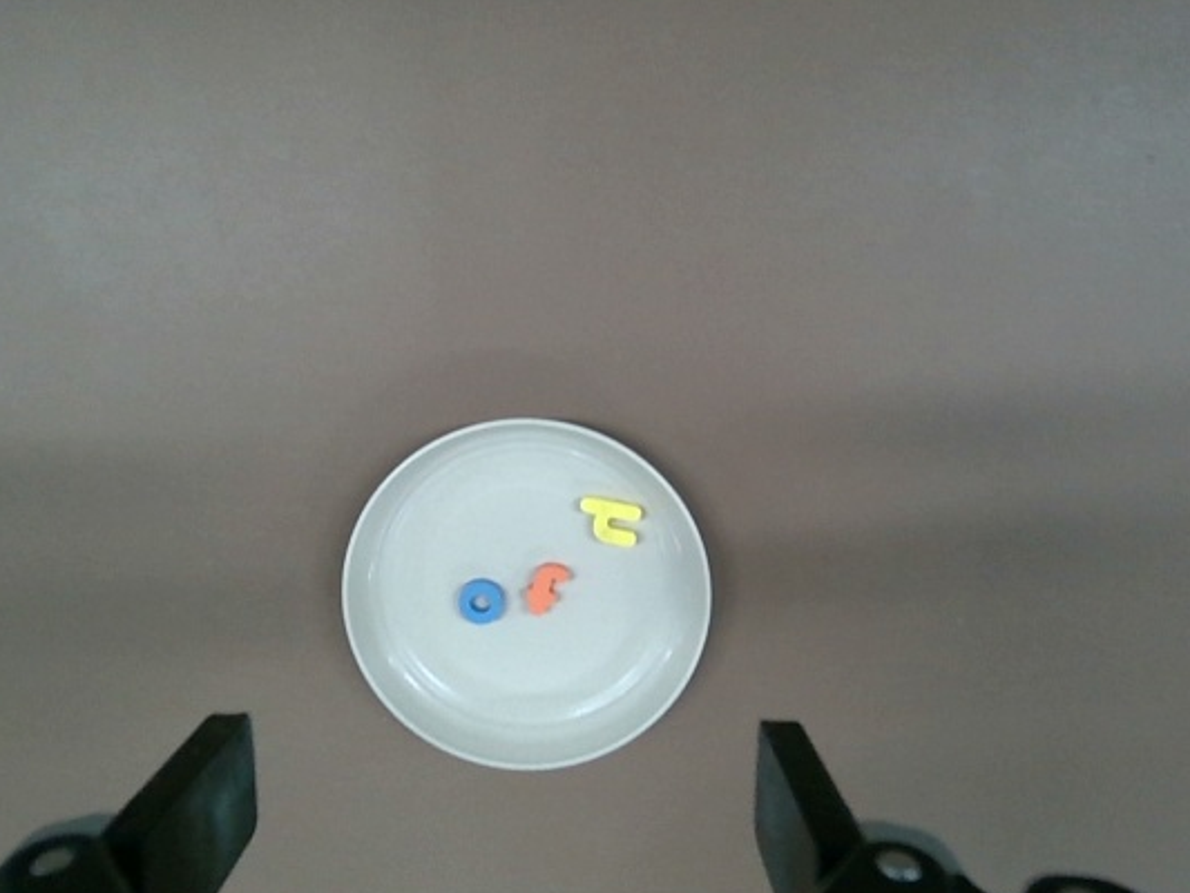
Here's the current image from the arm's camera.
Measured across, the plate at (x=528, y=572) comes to 0.20 meters.
